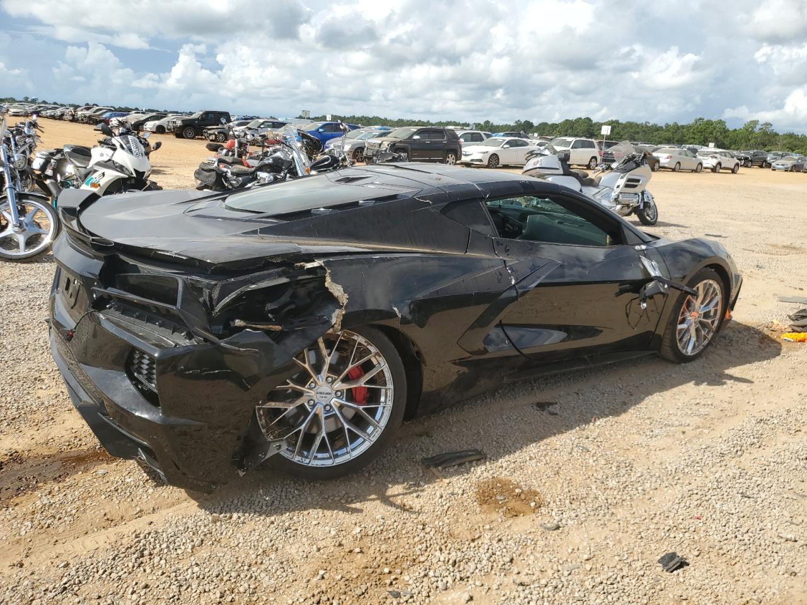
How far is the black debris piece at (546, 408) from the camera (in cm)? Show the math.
Endpoints: (534, 407), (556, 408)
Physical span ≈ 14.5 cm
Apparent span = √((556 - 534)² + (408 - 407)²) = 22 px
Focal length ≈ 590 px
Depth = focal length × physical span / apparent span = 590 × 14.5 / 22 = 388.9 cm
